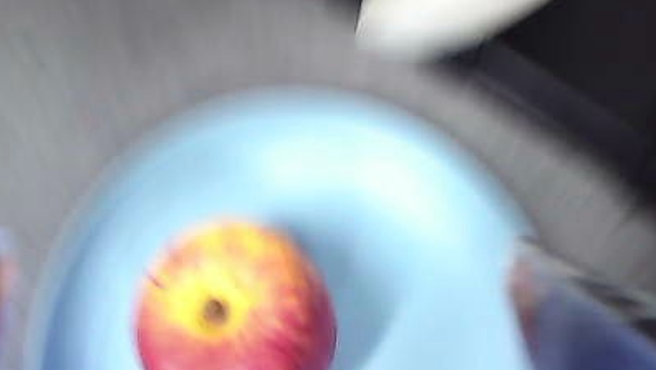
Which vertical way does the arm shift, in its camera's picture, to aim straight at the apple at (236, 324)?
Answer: down
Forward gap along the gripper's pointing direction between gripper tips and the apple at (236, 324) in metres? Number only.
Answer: 0.084
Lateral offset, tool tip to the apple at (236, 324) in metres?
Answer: left: 0.008
